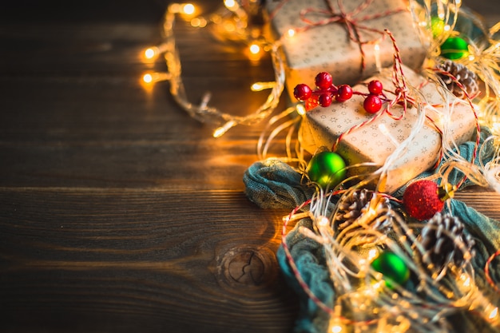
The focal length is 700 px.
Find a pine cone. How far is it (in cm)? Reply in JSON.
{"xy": [444, 241], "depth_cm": 51.2}
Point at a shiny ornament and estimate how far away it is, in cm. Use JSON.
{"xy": [423, 199], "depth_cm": 54.2}
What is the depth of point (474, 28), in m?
0.693
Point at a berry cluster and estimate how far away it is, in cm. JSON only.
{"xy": [338, 93], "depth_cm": 58.6}
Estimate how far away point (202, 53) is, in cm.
74.0
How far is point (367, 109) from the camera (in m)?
0.579
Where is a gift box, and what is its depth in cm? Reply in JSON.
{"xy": [390, 130], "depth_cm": 57.0}
